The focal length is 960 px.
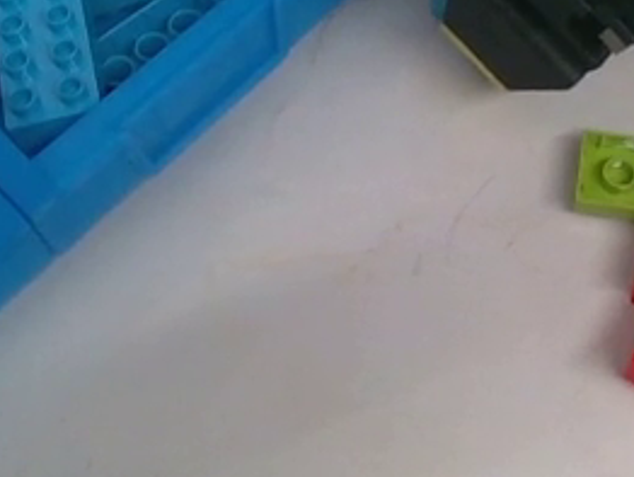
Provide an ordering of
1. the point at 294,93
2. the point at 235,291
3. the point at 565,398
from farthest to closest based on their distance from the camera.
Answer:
the point at 294,93
the point at 235,291
the point at 565,398

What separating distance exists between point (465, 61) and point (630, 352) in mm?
138

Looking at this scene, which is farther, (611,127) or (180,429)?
(611,127)

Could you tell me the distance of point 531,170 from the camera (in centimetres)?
36.3

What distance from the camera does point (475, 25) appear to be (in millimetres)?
331

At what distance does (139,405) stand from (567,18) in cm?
19.3

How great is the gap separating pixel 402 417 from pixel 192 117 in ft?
0.424

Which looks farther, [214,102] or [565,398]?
[214,102]

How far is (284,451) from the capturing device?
32.6 centimetres

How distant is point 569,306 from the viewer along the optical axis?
337mm

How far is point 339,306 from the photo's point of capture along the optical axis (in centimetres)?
34.7

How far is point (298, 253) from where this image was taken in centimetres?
35.7

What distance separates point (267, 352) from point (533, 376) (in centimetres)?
9.4

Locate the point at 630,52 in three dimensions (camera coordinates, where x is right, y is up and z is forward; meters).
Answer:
(0.131, 0.078, 0.383)

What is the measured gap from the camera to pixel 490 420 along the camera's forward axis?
1.059 ft

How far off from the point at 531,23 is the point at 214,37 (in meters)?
0.109

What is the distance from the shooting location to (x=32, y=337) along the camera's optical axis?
35.3 cm

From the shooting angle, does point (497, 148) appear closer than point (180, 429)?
No

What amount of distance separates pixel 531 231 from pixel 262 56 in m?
0.119

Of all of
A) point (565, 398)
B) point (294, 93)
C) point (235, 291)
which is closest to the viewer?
point (565, 398)

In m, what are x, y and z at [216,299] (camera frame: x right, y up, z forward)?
(-0.035, -0.021, 0.353)

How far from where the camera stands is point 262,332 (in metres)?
0.345

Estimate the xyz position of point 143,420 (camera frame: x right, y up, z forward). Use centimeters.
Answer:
(-5.7, -6.1, 33.6)
